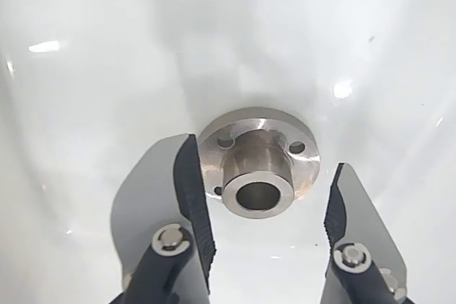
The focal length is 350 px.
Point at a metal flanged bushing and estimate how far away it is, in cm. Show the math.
Location: (259, 156)
Endpoints: (250, 108), (270, 217)
Size in pixels = √((270 − 250)² + (217 − 108)²) = 111 px
Real size ≈ 4.9 cm
Depth = focal length × real size ÷ size in pixels = 350 × 4.9 ÷ 111 = 15.5 cm
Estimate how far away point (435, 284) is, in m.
0.27
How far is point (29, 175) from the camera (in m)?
0.16
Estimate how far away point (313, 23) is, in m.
0.12
